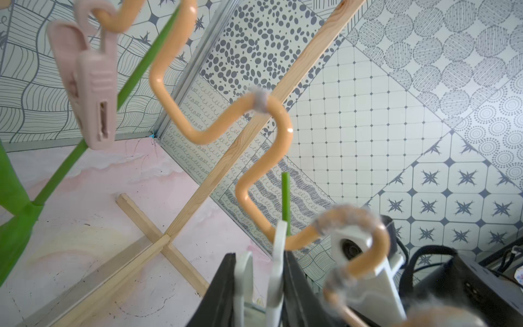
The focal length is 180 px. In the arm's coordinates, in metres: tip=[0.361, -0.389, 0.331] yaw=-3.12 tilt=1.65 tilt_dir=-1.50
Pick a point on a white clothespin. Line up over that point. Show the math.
White clothespin: at (278, 243)
Spot straight below the gripper: (258, 263)
Error right in the image ≈ -0.002 m
Error up in the image ≈ -0.003 m
Image right, in the arm's axes = (cos(yaw), sin(yaw)) = (cos(-3.12), sin(-3.12)) = (-1.000, -0.022)
Image up, in the arm's axes = (-sin(yaw), cos(yaw)) = (0.022, -1.000)
Move = error right * image right + error up * image up = -0.002 * (-1.000, -0.022) + (-0.003) * (0.022, -1.000) = (0.002, 0.003) m
New position = tip + move = (0.361, -0.389) + (0.002, 0.003) = (0.363, -0.386) m
Distance to move = sqrt(0.002^2 + 0.003^2) = 0.004 m
Lined up to begin with (within 0.02 m)? 0.004 < 0.02, so yes
